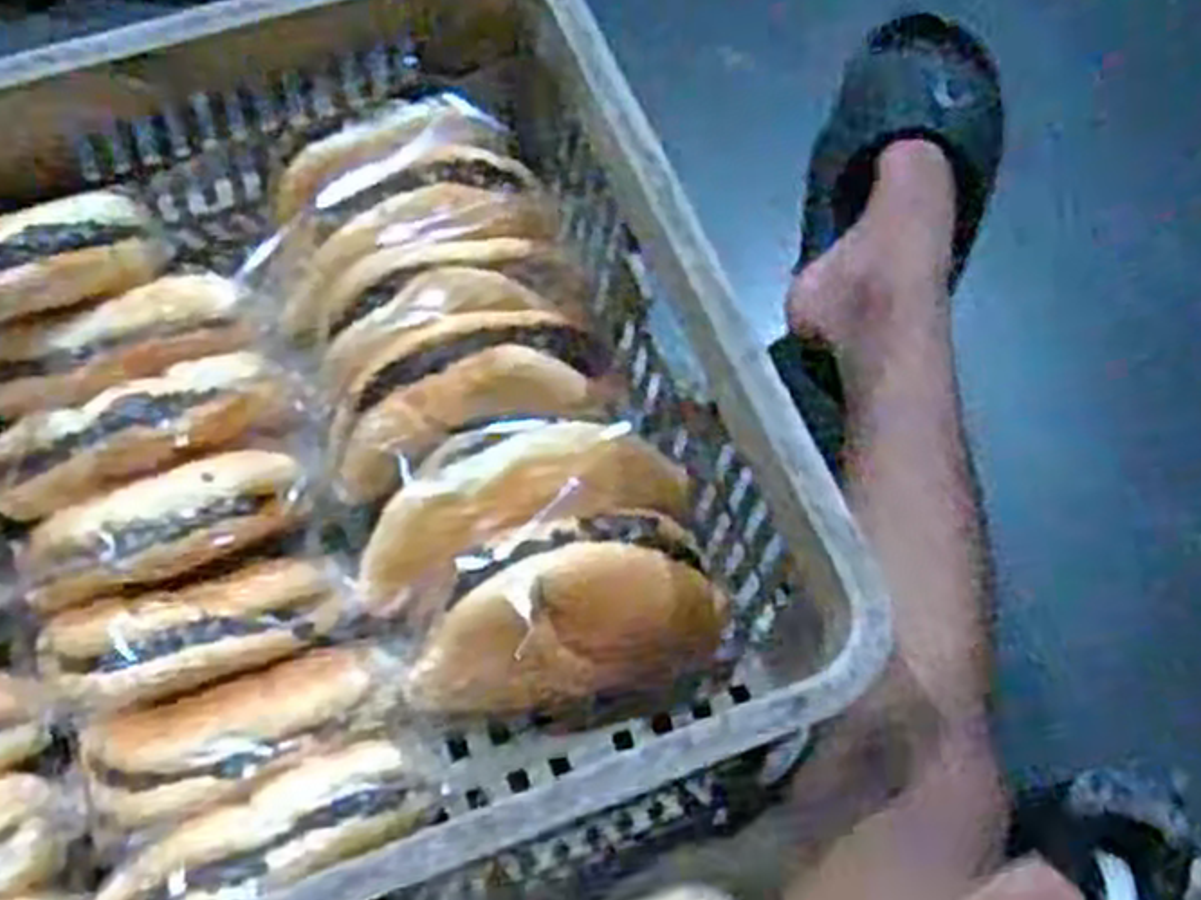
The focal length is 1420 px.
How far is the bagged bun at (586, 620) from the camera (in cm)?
67.4
